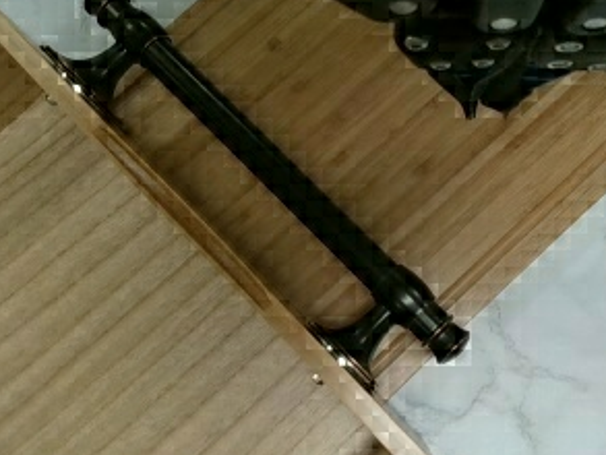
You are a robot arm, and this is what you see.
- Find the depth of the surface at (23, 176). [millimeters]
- 460 mm
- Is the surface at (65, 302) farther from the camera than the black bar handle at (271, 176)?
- yes
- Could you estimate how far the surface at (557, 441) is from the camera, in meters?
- 0.403 m
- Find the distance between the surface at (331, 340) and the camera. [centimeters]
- 33.6 cm
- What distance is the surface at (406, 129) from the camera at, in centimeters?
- 43.3 cm
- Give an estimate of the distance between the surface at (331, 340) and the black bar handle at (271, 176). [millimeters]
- 103 mm
